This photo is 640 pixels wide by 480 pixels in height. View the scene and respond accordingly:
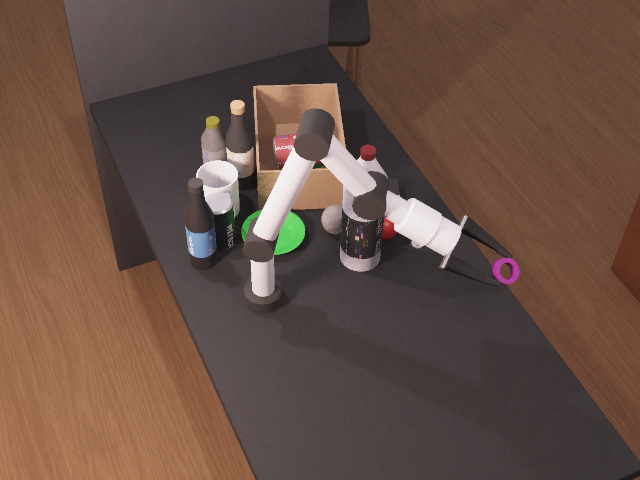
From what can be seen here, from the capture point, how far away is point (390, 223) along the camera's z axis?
6.722 ft

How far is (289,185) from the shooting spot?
5.529ft

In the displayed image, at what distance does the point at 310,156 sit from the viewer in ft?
5.289

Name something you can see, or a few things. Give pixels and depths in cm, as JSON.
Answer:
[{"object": "bottle", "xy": [200, 228], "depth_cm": 192.7}, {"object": "can", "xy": [222, 219], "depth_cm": 198.6}]

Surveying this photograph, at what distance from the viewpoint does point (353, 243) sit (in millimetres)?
1969

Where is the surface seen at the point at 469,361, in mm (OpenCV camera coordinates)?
(297, 241, 1877)

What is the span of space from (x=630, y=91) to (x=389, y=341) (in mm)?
2029

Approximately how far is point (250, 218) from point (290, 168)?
0.459m

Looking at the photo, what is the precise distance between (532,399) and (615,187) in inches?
60.17

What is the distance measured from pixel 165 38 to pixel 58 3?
5.453 feet

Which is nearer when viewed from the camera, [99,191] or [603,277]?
[603,277]

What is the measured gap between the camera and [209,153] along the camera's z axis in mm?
2131

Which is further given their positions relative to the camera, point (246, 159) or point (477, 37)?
point (477, 37)

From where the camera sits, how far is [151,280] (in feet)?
9.312

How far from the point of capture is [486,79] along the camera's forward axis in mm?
3528

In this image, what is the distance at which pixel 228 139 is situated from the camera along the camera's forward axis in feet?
6.858

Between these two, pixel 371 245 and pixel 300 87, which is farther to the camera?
pixel 300 87

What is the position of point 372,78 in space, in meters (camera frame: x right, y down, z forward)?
(0.195, -0.601, 3.517)
